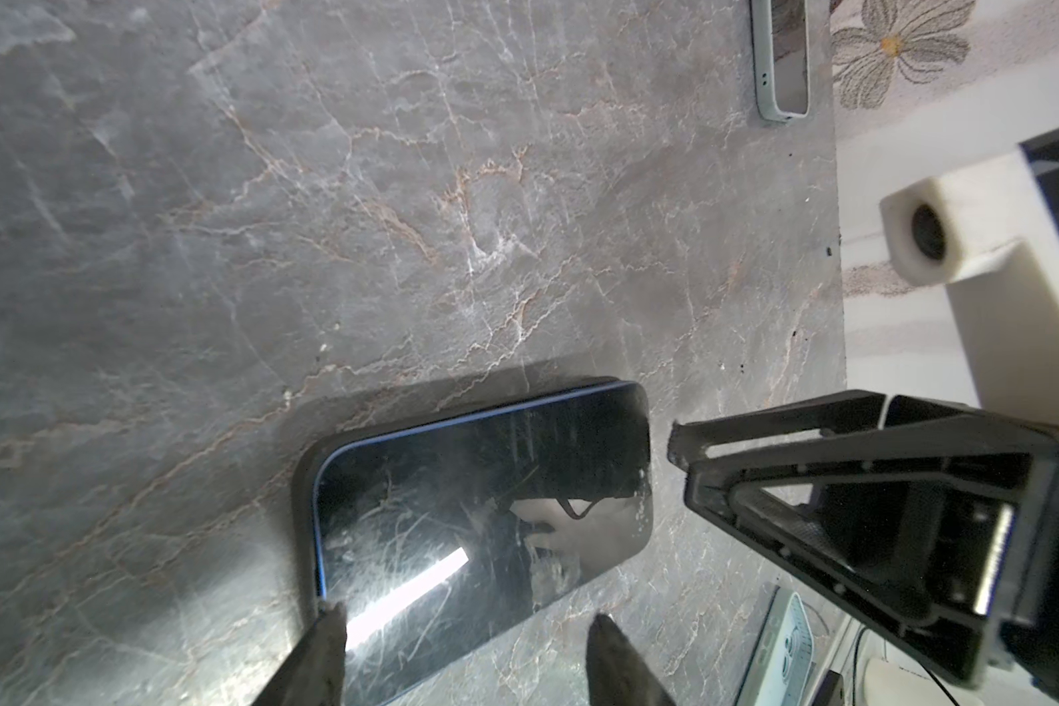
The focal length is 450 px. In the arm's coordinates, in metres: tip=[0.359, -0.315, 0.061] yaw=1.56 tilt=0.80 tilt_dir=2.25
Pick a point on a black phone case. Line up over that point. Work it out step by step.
Black phone case: pixel (303, 509)
Going straight down, the gripper lands at: (376, 573)
Error right in the picture ~ -0.018 m
Error up in the picture ~ 0.019 m
Picture right, in the arm's axes = (cos(yaw), sin(yaw)) = (cos(1.56), sin(1.56)) = (0.011, 1.000)
Picture up, in the arm's axes = (-sin(yaw), cos(yaw)) = (-1.000, 0.011)
Move = error right * picture right + error up * picture up = -0.018 * (0.011, 1.000) + 0.019 * (-1.000, 0.011) = (-0.019, -0.018) m
Target = tip + move = (0.359, -0.315) + (-0.019, -0.018) = (0.340, -0.333) m
Length of the move = sqrt((-0.019)**2 + (-0.018)**2) = 0.026 m
Lined up before the move (within 0.02 m)? 0.026 >= 0.02, so no
